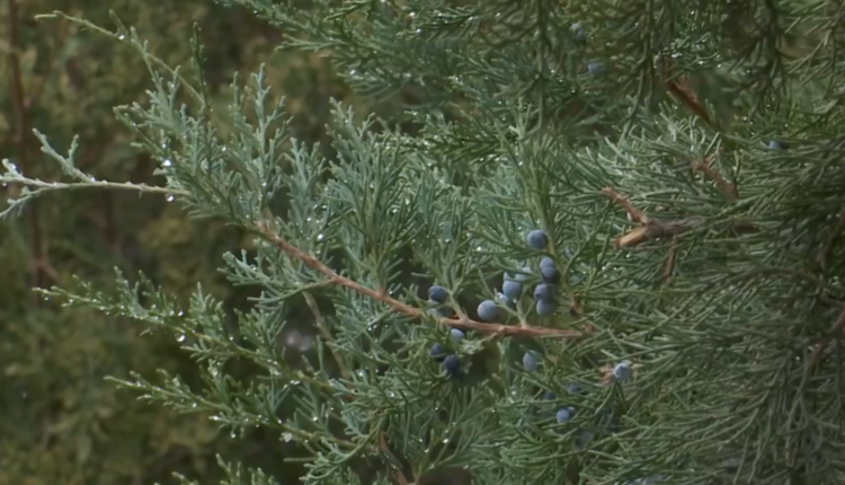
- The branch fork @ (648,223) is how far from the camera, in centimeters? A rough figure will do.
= 42
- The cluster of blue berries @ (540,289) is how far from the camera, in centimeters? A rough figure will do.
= 44
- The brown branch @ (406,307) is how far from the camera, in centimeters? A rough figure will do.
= 46
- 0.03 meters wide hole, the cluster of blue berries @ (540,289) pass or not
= yes
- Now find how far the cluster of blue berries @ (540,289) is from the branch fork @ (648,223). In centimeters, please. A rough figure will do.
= 4
